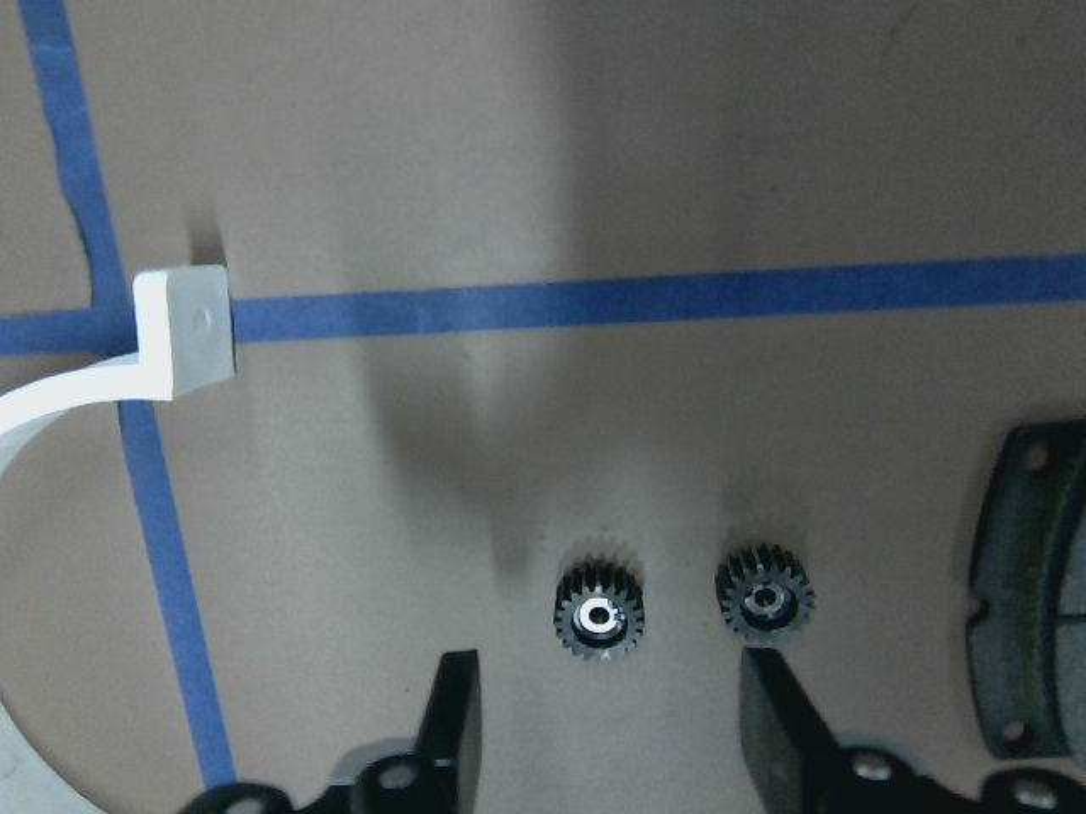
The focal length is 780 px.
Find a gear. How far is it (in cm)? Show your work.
Pixel: (764, 589)
Endpoints: (745, 550), (780, 635)
Size in the image = sqrt((780 - 745)**2 + (635 - 550)**2) = 92 px
Physical size ~ 2.3 cm
Distance from the camera = focal length * physical size / size in the image = 780 * 2.3 / 92 = 19.5 cm
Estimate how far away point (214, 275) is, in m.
0.180
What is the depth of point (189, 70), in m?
0.175
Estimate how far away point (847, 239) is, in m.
0.180
